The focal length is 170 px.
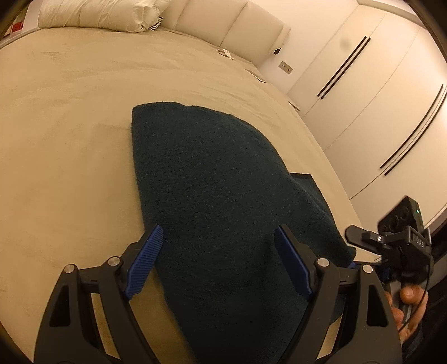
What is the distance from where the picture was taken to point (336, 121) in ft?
4.248

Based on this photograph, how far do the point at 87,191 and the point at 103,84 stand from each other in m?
0.227

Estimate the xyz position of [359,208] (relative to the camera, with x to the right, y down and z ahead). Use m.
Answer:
(1.077, 0.192, 1.004)

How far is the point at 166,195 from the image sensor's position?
142 millimetres

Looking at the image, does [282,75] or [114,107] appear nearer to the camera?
[114,107]

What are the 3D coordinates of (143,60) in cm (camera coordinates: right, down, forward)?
(-21.0, -34.1, 36.4)

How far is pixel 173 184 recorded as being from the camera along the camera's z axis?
5.81 inches

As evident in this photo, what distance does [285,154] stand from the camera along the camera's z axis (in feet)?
1.211

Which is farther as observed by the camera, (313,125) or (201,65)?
(313,125)

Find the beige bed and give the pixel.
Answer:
[70, 126]

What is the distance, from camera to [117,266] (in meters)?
0.065

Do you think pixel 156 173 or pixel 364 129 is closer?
pixel 156 173

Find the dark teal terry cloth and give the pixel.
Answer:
[223, 182]

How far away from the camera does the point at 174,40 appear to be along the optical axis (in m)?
0.727

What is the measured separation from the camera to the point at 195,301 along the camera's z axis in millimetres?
100

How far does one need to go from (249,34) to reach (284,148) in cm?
156.2

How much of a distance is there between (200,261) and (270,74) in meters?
2.188

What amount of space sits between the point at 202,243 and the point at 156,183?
0.217ft

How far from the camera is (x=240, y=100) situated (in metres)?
0.451
